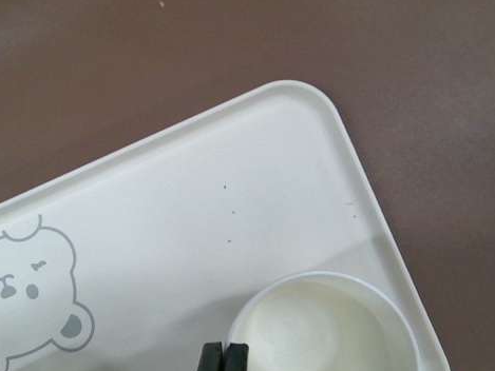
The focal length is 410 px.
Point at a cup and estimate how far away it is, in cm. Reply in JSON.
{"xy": [325, 335], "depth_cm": 23.0}
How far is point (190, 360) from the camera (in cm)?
25.4
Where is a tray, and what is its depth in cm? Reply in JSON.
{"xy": [91, 286], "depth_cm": 26.1}
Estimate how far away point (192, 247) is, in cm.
25.7
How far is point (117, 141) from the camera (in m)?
0.27
